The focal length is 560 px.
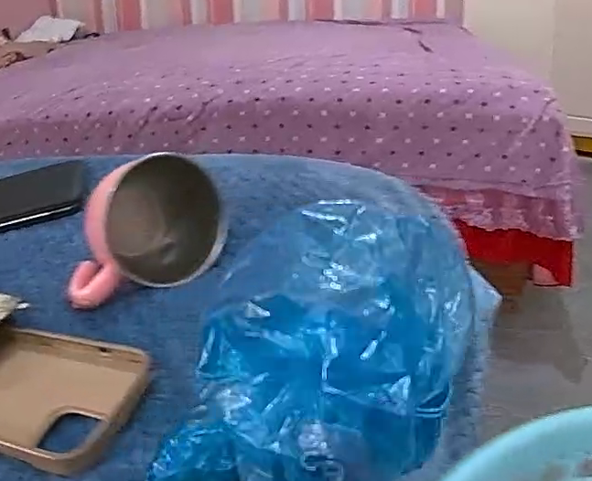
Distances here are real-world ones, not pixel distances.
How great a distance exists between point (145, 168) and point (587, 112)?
7.882 ft

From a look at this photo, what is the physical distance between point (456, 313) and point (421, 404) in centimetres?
2.1

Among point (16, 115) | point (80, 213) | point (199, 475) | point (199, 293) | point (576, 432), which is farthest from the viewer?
point (16, 115)

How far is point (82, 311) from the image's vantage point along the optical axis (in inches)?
12.18

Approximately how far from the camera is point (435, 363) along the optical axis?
10.1 cm

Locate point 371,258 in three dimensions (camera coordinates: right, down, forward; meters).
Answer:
(0.015, 0.003, 0.112)

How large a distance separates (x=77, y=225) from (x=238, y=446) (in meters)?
0.362

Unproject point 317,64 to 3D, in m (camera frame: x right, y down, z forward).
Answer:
(0.045, -0.371, 1.147)

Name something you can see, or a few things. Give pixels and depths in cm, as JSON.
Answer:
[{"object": "crumpled blue plastic bag", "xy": [332, 367], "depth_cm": 9.7}]

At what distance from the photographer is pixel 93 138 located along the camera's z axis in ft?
3.521

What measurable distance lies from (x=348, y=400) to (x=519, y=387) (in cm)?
99.9

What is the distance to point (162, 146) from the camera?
42.10 inches

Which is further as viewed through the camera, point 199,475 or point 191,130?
point 191,130

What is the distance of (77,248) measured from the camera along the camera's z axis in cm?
38.6

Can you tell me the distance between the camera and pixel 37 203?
43.2 centimetres

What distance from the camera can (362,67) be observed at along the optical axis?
1101 mm

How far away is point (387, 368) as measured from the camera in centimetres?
9.8

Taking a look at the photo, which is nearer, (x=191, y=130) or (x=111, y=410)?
(x=111, y=410)
